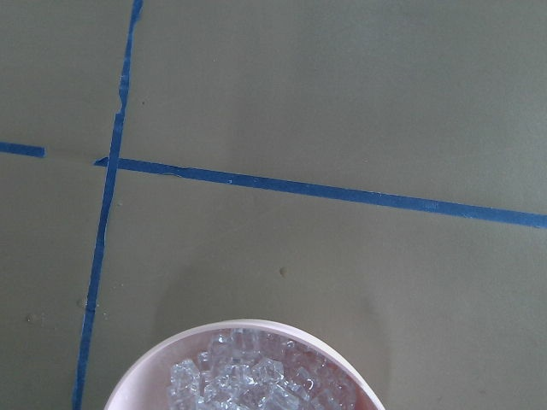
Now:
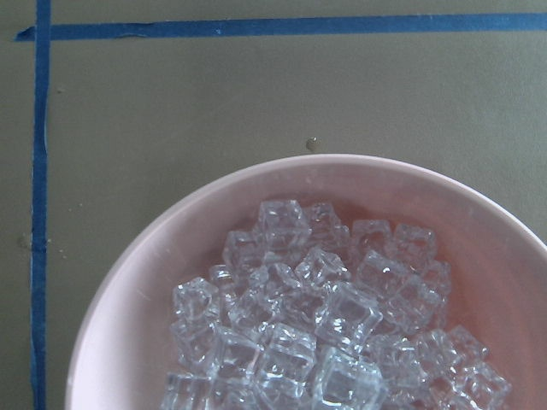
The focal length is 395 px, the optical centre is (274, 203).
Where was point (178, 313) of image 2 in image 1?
[172, 381]
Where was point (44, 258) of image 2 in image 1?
[92, 317]
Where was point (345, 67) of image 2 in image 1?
[315, 221]
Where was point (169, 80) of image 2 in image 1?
[192, 209]
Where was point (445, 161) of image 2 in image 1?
[376, 300]
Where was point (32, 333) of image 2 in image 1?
[77, 366]
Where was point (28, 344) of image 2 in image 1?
[74, 373]
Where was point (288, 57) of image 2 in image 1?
[276, 207]
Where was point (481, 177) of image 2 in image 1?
[401, 316]
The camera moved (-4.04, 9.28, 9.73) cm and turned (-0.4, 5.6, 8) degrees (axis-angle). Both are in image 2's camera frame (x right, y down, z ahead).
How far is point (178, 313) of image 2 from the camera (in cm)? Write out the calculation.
Match in image 1: (172, 381)
Lens distortion: small
Corrected for the turn = (172, 381) rotated by (0.4, -5.6, -8) degrees = (157, 398)
Parallax in y = 398 - 313 = 85 px
Pixels from centre = 398 - 203 = 195 px
Depth = (focal length * move down - pixels from centre * move ahead) / parallax = (395 * 9.28 - 195 * 9.73) / 85 = (3665.6 - 1897.35) / 85 = 1768.25 / 85 = 20.8 cm
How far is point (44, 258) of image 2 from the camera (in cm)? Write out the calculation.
Match in image 1: (92, 317)
Lens distortion: small
Corrected for the turn = (92, 317) rotated by (0.4, -5.6, -8) degrees = (62, 348)
Parallax in y = 348 - 258 = 90 px
Pixels from centre = 348 - 203 = 145 px
Depth = (focal length * move down - pixels from centre * move ahead) / parallax = (395 * 9.28 - 145 * 9.73) / 90 = (3665.6 - 1410.85) / 90 = 2254.75 / 90 = 25.1 cm
